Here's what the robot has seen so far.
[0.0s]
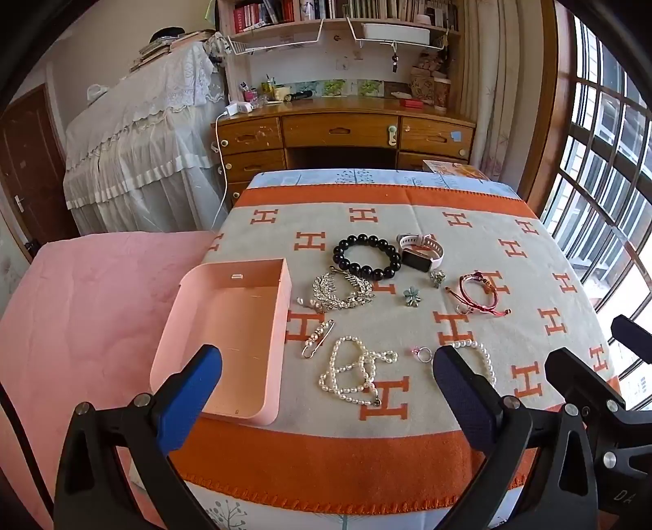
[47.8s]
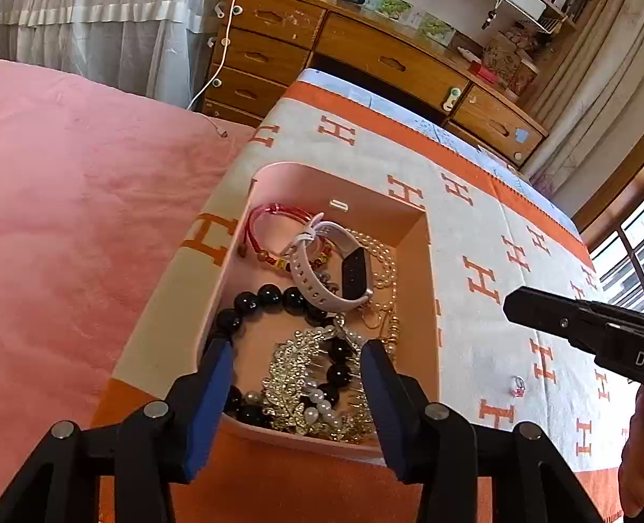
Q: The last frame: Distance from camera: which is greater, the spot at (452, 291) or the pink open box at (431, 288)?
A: The spot at (452, 291)
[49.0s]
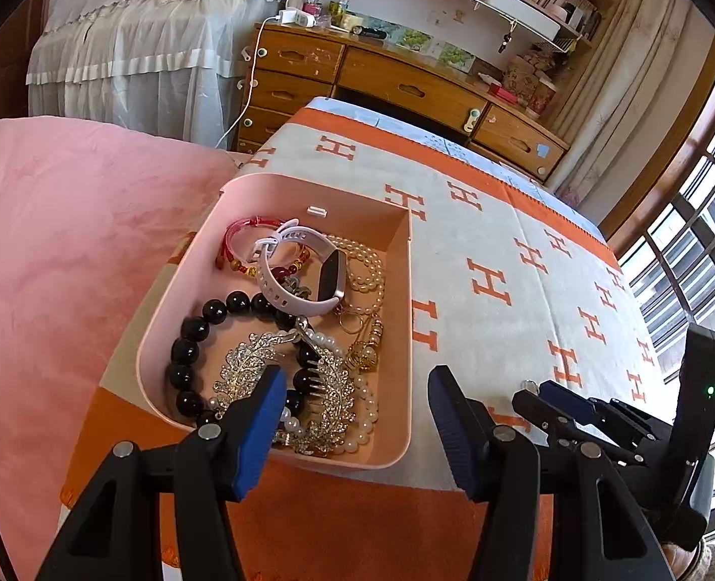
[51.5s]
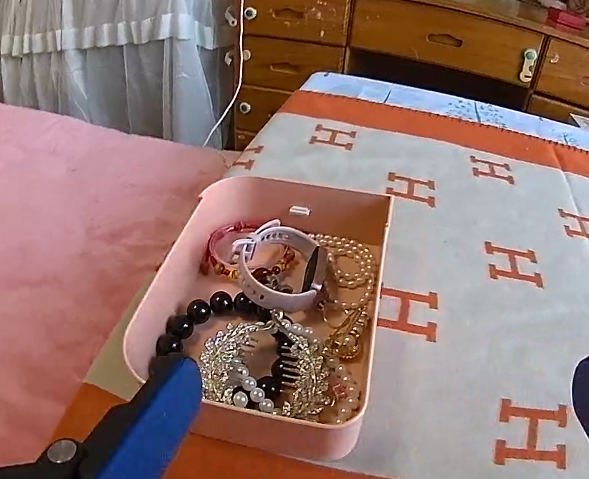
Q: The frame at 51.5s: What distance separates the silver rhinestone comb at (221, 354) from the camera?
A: 0.230 m
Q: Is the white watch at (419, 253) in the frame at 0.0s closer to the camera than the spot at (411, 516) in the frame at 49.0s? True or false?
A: False
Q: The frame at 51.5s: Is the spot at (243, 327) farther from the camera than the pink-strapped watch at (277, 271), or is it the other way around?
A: The pink-strapped watch at (277, 271)
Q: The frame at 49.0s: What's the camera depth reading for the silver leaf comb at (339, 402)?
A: 0.154 m
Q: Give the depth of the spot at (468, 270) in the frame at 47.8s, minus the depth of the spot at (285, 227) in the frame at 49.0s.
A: 0.104 m
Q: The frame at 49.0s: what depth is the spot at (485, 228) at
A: 0.339 m
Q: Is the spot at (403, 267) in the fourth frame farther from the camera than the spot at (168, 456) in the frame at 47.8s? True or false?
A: True
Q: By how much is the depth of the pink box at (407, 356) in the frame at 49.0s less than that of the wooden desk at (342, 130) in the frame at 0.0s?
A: 0.763 m
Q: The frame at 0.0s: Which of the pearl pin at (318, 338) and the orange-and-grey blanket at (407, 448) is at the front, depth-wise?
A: The orange-and-grey blanket
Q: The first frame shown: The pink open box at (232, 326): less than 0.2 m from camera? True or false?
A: False
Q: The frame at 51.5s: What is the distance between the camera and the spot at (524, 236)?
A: 0.346 m
